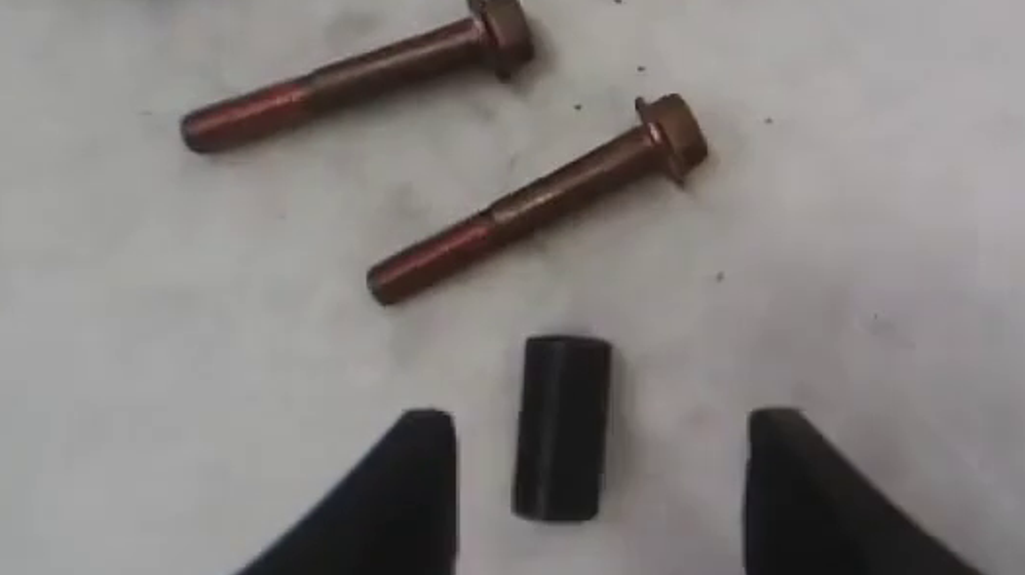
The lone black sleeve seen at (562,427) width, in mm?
About 18 mm.
